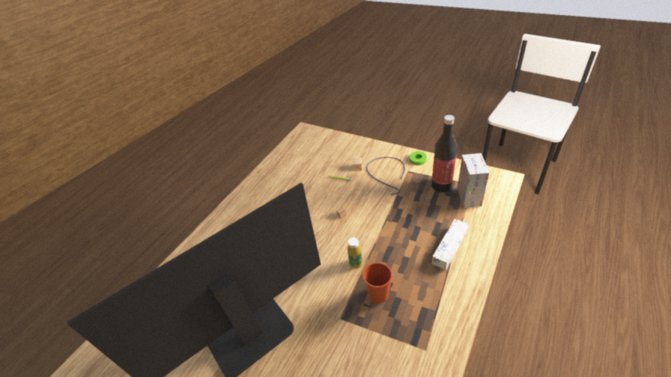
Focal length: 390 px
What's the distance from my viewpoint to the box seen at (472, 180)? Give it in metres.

1.27 meters

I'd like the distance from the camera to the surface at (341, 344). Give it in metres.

1.06 meters

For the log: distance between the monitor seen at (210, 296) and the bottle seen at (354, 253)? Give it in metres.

0.44 meters

